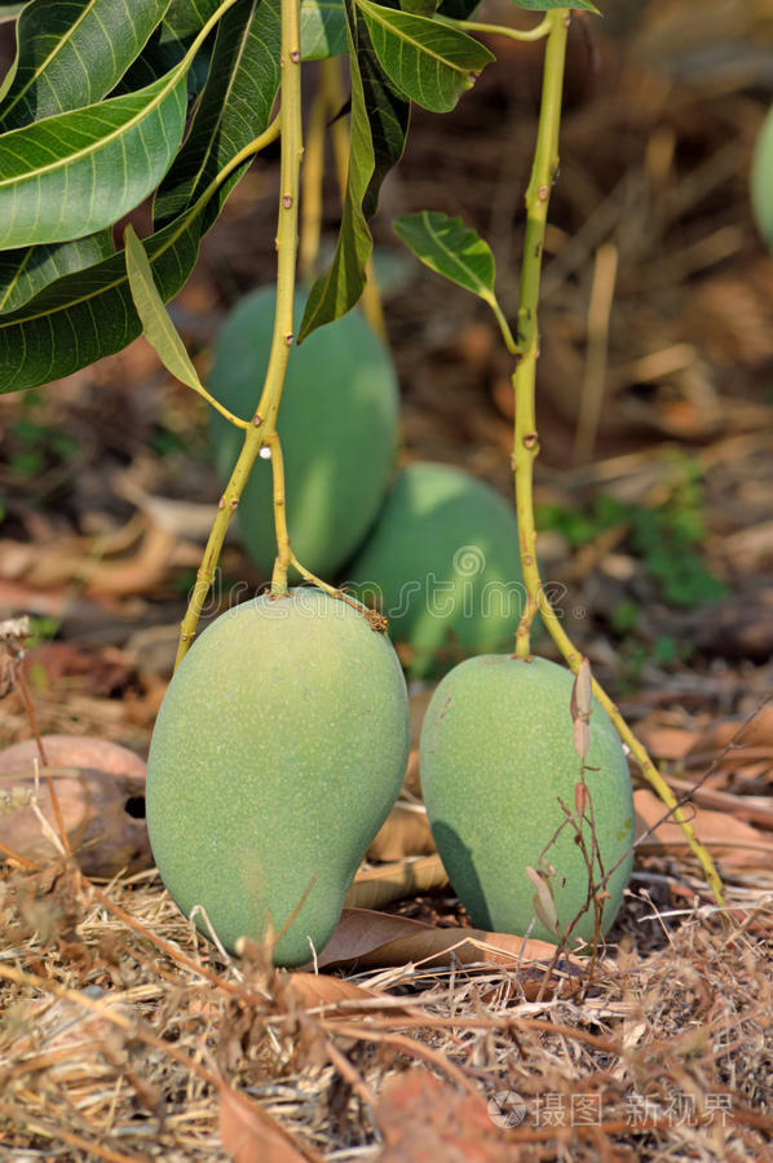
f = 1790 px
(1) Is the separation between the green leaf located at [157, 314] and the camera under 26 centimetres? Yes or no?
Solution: no
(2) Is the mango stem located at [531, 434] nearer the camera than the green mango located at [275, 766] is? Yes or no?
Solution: no
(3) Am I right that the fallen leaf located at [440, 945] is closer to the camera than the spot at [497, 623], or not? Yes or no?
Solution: yes
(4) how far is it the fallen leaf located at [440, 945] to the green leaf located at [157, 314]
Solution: 229 millimetres
